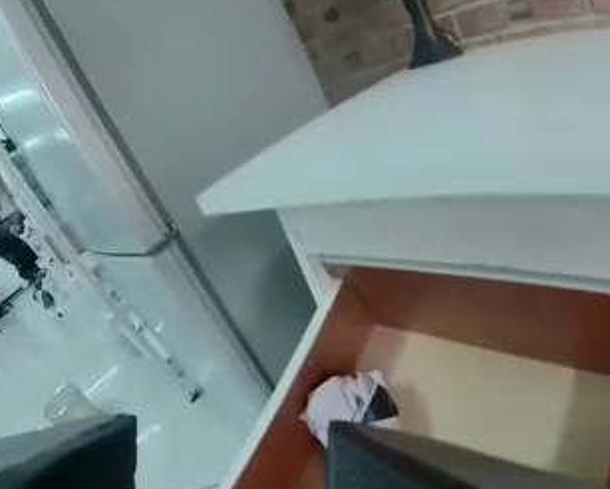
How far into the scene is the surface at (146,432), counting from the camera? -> 92.9 cm
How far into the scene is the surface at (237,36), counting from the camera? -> 49.3 cm
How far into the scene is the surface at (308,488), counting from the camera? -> 26.6 cm
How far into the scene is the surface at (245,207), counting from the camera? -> 19.9 cm
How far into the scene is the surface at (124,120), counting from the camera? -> 33.7 cm
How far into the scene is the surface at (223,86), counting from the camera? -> 46.9 cm
